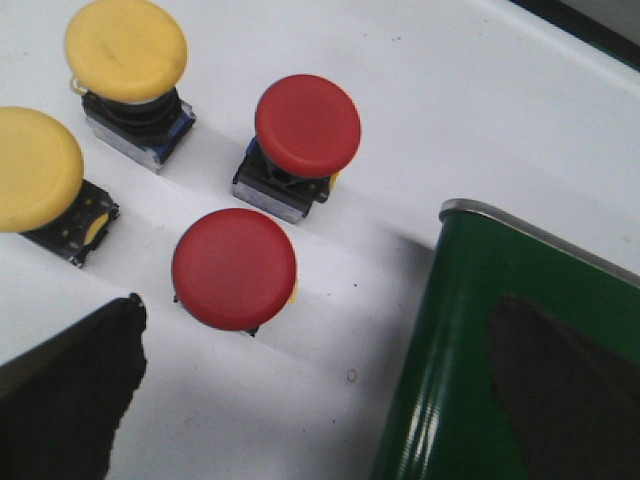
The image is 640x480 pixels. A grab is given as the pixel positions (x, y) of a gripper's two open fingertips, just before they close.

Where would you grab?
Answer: [[152, 239], [302, 317]]

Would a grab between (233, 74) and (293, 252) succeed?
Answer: No

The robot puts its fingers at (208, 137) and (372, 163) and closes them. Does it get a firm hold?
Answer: Yes

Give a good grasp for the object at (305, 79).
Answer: [[224, 117], [359, 189]]

